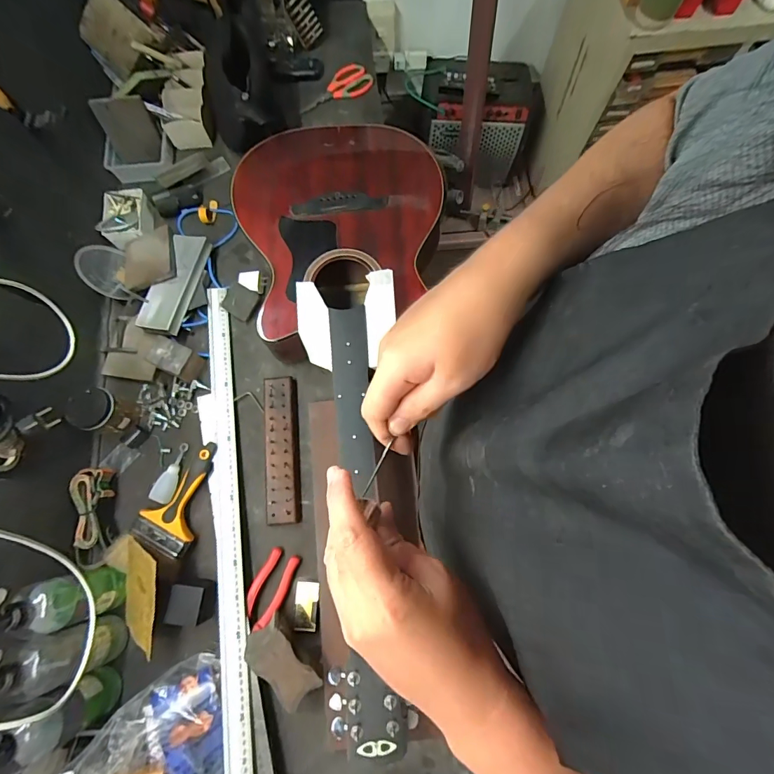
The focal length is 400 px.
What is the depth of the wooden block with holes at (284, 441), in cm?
69.2
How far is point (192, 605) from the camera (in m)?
0.579
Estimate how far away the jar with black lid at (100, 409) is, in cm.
66.9
